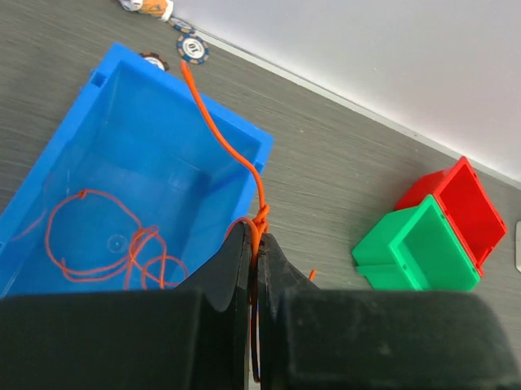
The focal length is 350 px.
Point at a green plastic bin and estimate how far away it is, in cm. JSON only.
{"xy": [418, 244], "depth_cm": 51.6}
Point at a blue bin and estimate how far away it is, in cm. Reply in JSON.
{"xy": [133, 148], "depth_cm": 36.4}
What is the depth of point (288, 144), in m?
0.47
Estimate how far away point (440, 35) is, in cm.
43.0
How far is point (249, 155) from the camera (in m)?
0.32
